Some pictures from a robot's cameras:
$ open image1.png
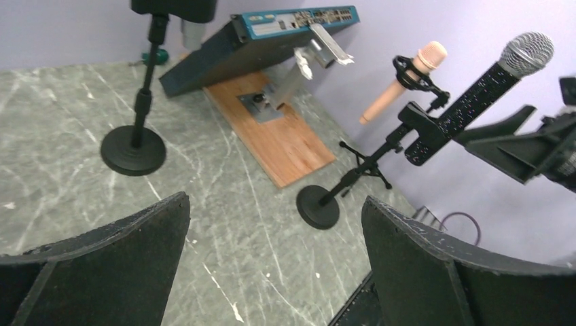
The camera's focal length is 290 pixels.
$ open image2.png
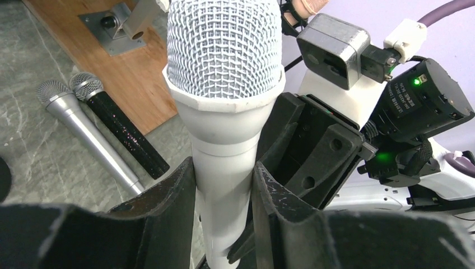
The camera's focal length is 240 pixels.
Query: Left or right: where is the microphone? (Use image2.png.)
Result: left
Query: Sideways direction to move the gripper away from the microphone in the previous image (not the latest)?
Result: left
